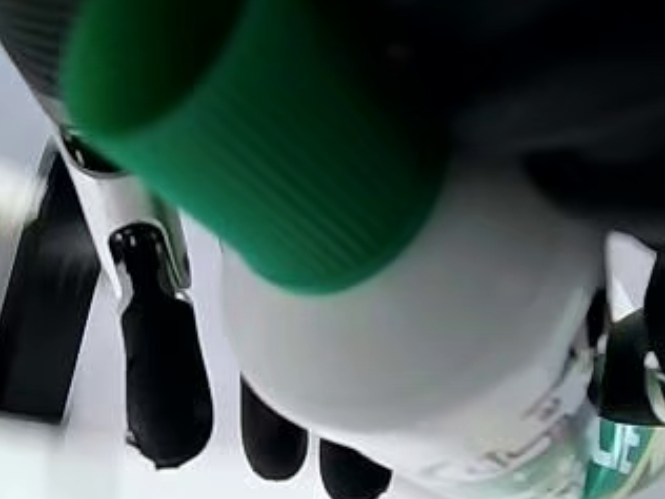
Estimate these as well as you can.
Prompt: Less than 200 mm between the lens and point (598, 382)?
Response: yep

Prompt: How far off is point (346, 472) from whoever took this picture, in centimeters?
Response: 14.4 cm

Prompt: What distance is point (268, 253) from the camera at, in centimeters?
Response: 7.2 cm

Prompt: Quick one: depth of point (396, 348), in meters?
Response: 0.080 m

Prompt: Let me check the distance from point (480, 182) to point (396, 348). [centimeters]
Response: 2.2 cm

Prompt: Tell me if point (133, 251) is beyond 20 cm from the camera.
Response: nope

